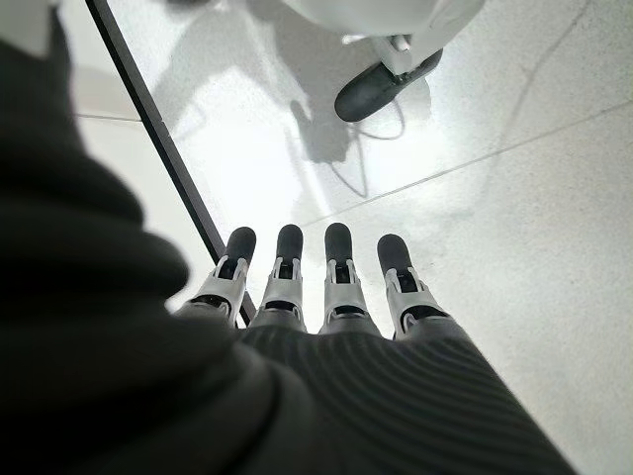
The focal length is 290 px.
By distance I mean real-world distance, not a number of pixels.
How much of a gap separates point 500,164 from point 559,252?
0.603 ft

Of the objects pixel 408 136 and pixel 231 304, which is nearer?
pixel 231 304

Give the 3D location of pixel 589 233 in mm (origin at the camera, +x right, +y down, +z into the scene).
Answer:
(495, -12, 483)

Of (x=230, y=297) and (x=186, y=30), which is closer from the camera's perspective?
(x=230, y=297)

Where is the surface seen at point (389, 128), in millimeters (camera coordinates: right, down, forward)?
(174, -198, 523)

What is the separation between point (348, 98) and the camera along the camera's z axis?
49.1 centimetres

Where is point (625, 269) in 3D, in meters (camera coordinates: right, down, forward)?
(0.560, 0.050, 0.480)

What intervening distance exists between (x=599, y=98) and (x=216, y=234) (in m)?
0.67

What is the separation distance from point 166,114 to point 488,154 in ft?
1.97

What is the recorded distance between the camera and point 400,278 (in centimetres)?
10.9

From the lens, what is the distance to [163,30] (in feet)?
1.81

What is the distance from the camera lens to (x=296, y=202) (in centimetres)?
59.7

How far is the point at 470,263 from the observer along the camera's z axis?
0.55 m

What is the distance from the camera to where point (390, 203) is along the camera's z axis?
0.56 metres

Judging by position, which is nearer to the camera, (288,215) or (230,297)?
(230,297)

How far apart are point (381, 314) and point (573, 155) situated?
16.46 inches

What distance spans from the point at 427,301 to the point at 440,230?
1.689 feet

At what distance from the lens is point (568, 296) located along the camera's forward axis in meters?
0.52

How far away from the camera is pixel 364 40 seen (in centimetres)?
48.9

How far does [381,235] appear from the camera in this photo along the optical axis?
0.58 metres

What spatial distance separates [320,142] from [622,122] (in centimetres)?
46.2
